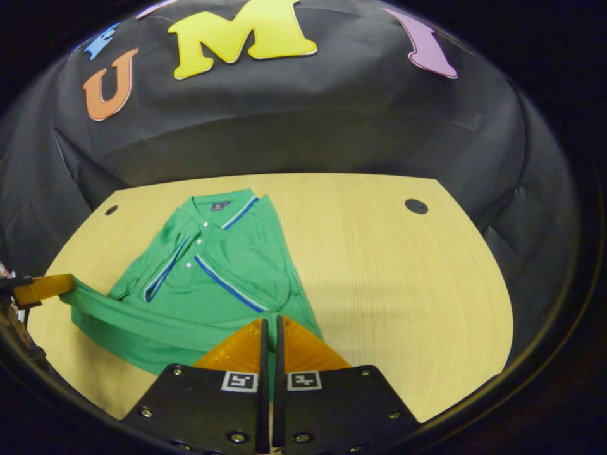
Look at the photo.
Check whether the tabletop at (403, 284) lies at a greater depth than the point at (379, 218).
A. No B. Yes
A.

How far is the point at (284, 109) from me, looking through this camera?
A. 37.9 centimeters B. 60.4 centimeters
A.

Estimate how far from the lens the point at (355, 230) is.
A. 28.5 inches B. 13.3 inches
B.

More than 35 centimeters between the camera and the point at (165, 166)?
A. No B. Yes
B.

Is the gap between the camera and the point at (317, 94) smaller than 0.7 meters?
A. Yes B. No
A.

